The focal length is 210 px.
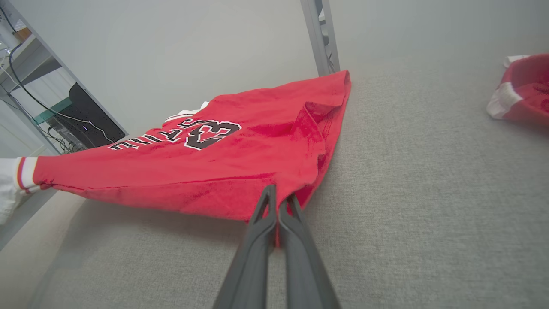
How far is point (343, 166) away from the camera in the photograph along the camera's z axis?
0.194 meters

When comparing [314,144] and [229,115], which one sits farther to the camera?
[229,115]

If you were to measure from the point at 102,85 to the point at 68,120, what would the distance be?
2.206ft

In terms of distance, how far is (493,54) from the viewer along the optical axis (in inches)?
9.74

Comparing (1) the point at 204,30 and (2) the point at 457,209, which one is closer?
(2) the point at 457,209

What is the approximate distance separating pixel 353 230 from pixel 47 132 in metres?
1.953

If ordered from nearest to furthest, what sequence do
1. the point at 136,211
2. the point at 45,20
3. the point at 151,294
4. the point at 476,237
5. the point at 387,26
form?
the point at 476,237
the point at 151,294
the point at 136,211
the point at 387,26
the point at 45,20

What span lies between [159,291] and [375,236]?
18.4 cm

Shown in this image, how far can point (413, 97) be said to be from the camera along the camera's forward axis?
235mm

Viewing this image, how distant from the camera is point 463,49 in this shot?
28.3cm

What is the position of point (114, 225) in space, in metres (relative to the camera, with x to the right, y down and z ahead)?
(-0.209, 0.073, 0.270)

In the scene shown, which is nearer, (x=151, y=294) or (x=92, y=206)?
(x=151, y=294)

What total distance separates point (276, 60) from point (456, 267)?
0.701 m

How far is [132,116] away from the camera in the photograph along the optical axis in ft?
3.190

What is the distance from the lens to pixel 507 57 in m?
0.226

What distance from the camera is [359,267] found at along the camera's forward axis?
0.440 feet

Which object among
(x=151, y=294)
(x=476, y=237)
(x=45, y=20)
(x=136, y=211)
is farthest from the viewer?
(x=45, y=20)

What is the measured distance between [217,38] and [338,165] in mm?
675

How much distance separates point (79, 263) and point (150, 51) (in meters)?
0.761

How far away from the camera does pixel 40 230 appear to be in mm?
371

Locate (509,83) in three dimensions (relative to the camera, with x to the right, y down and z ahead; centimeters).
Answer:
(18.3, -6.7, 15.7)

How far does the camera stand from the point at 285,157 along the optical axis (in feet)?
0.680

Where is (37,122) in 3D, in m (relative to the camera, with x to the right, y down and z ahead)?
(-1.455, -0.289, 1.224)
